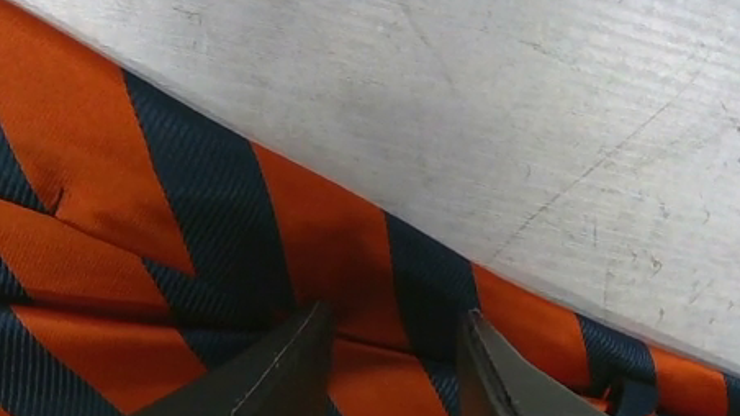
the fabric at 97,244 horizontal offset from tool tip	Left 0.061 m.
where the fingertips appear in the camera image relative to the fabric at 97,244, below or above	Below.
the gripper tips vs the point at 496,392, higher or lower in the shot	Higher.
